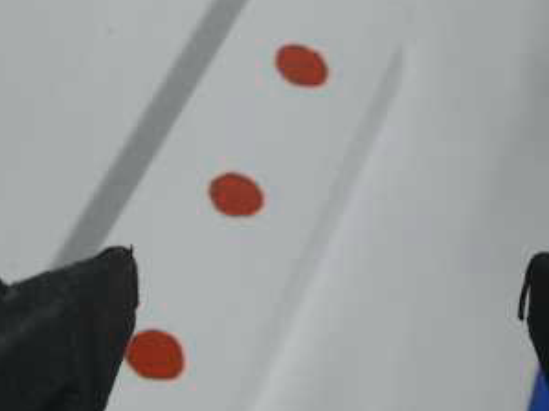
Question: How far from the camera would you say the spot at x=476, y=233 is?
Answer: 40.7 cm, roughly.

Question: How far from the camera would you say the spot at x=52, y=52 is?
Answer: 40.7 cm, roughly.

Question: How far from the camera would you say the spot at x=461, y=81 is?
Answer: 44.6 cm, roughly.

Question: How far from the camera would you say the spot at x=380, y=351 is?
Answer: 37.1 cm, roughly.

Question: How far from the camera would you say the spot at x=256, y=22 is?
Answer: 41.2 cm, roughly.

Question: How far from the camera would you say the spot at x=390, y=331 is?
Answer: 37.6 cm, roughly.

